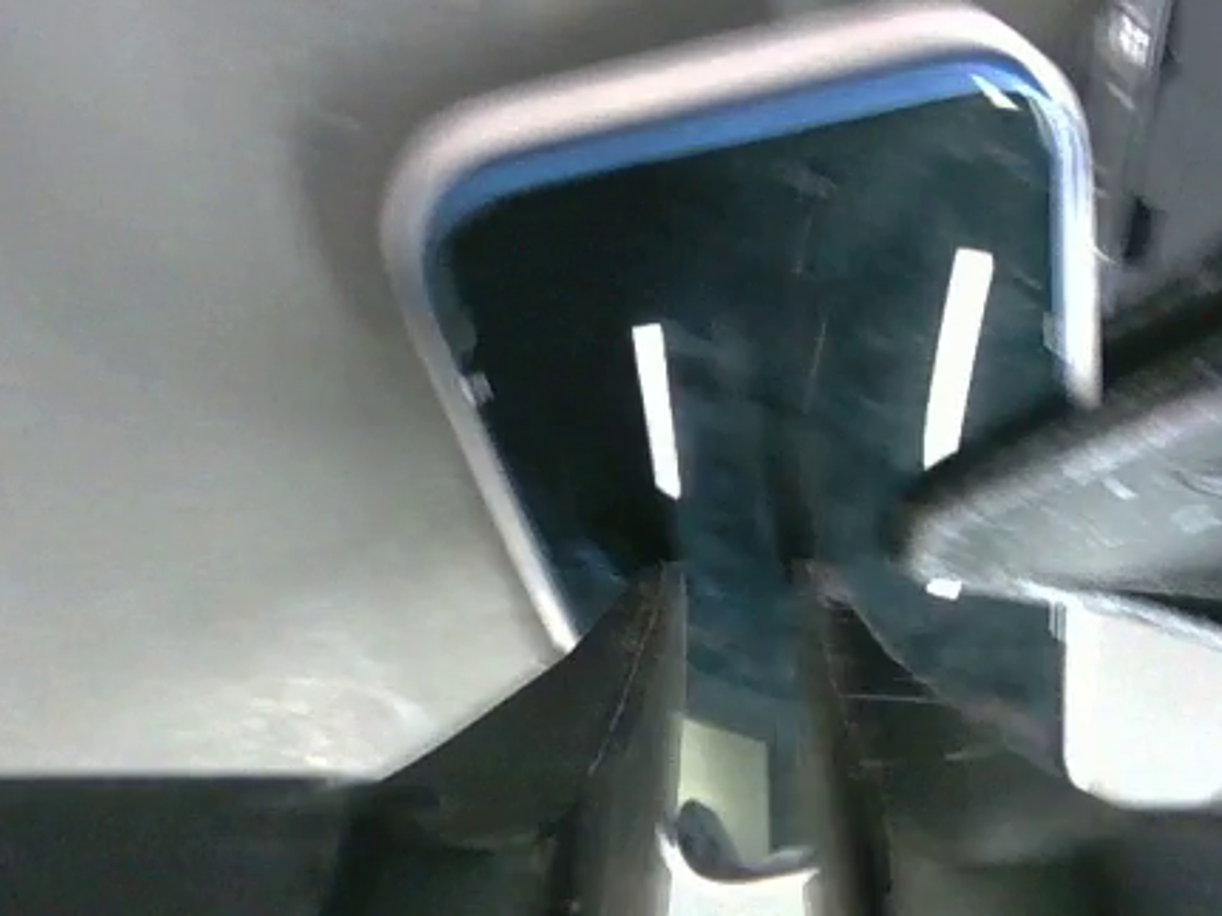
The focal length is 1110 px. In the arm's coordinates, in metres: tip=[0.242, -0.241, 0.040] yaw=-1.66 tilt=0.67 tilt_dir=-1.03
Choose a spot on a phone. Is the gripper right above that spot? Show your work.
Phone: at (721, 285)
Spot straight below the gripper: (733, 592)
Gap right in the picture ≈ -0.004 m
Gap up in the picture ≈ 0.046 m
Picture right, in the arm's axes = (cos(yaw), sin(yaw)) = (cos(-1.66), sin(-1.66)) = (-0.089, -0.996)
Picture up, in the arm's axes = (-sin(yaw), cos(yaw)) = (0.996, -0.089)
Move = gap right × picture right + gap up × picture up = -0.004 × (-0.089, -0.996) + 0.046 × (0.996, -0.089) = (0.046, 0.000) m
Goal = tip + move = (0.242, -0.241) + (0.046, 0.000) = (0.288, -0.241) m
Distance to move = √(0.046² + 0.000²) = 0.046 m
Lined up (within 0.02 m)? 0.046 ≥ 0.02, so no
